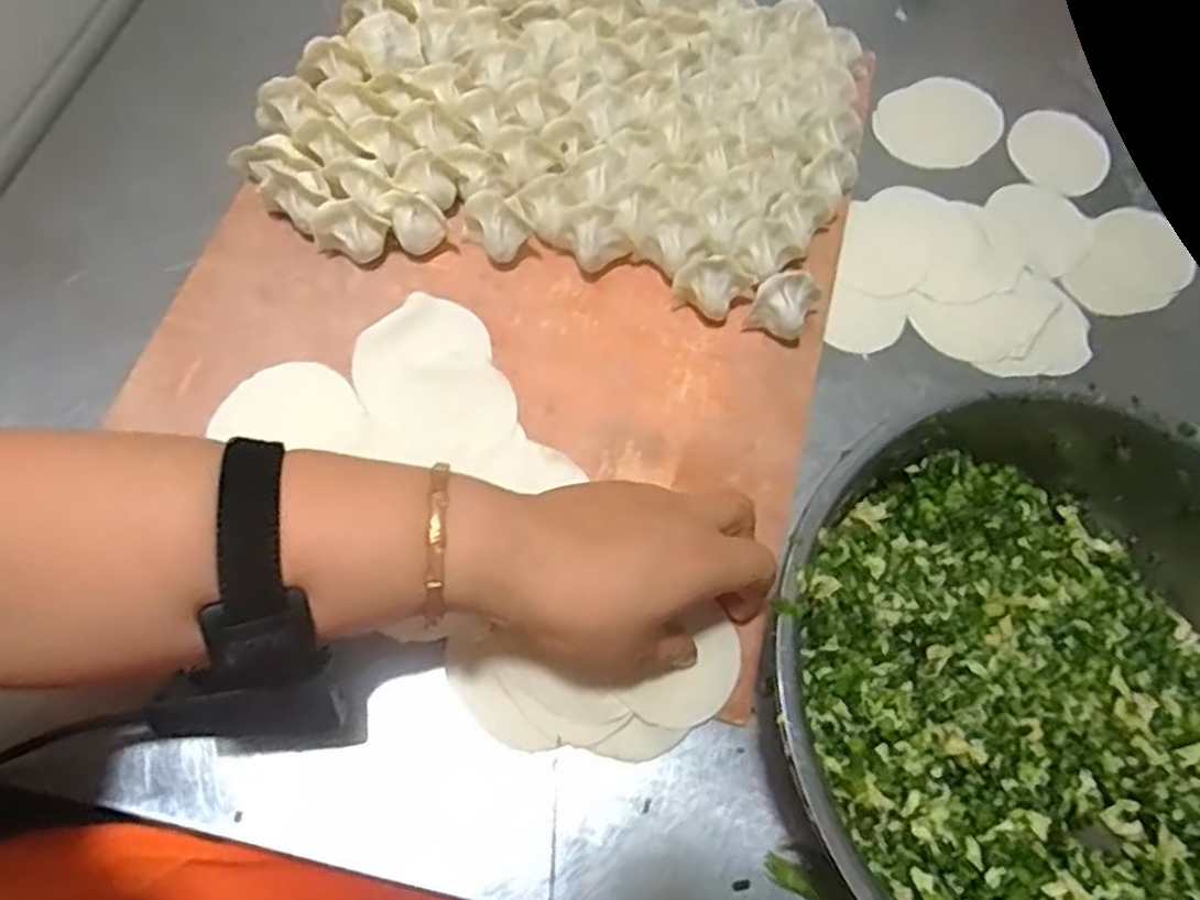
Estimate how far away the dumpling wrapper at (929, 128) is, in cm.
57.2
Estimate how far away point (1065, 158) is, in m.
0.570
